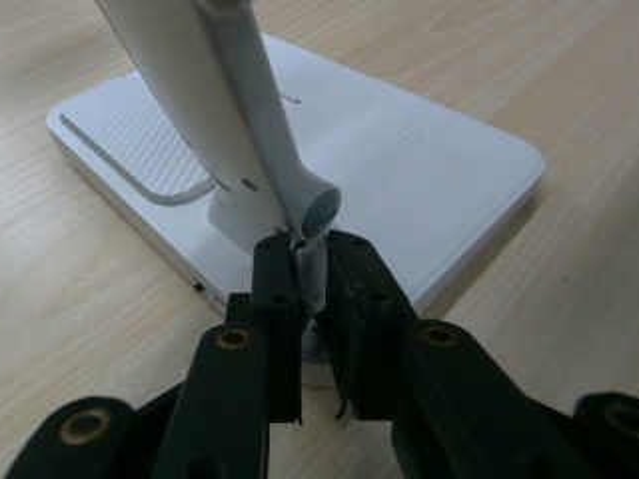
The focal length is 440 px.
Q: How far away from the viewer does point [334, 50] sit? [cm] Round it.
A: About 24 centimetres.
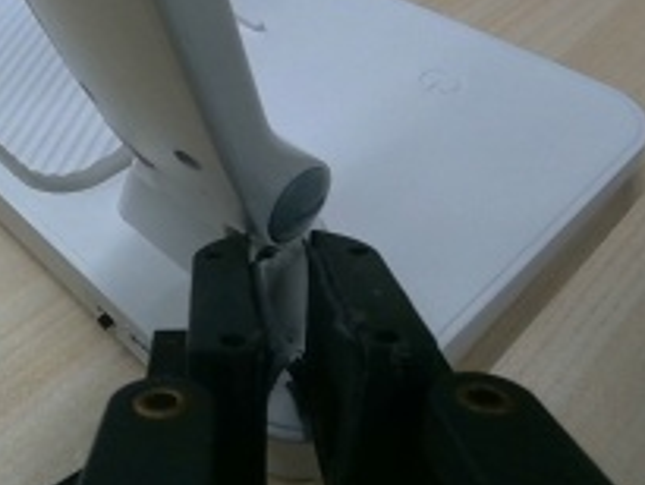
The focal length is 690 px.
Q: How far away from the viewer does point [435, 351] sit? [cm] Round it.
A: About 8 centimetres.
